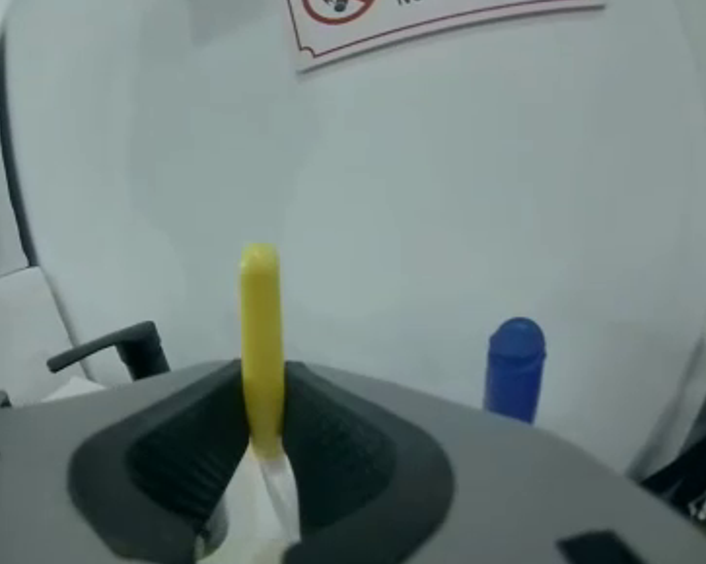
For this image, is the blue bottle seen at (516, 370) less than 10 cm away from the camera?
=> No
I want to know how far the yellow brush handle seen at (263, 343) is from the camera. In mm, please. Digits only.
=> 92
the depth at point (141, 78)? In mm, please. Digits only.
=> 226
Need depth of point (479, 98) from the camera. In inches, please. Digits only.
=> 7.4
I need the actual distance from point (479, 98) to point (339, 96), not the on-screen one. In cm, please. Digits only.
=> 10.7
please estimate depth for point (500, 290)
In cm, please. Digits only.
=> 23.6
